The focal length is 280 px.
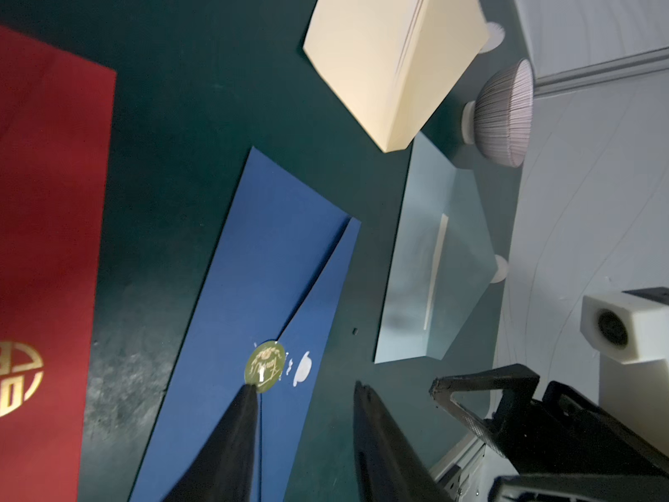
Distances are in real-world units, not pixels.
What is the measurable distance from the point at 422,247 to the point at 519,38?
0.478 m

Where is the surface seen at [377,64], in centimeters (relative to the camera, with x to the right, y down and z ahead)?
(3.4, -14.0, 22.5)

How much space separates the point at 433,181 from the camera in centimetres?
32.2

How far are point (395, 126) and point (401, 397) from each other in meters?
0.268

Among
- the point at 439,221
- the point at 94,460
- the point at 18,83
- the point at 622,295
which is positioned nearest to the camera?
the point at 18,83

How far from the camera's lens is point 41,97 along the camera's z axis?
0.086m

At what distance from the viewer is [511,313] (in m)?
0.672

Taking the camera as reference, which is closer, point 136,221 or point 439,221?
point 136,221

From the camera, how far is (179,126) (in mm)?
120

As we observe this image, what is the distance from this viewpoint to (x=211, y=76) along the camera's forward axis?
12.9cm

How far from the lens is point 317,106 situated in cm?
18.3

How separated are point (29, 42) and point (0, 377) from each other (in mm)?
107

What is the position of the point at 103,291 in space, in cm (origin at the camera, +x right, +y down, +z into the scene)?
(-9.5, 1.5, 10.7)

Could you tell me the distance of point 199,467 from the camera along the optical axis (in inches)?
2.40

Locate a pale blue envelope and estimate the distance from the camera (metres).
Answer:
(432, 260), 0.342 metres

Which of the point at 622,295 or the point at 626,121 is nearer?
the point at 622,295

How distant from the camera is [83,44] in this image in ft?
0.303

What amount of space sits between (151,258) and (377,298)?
0.193 meters
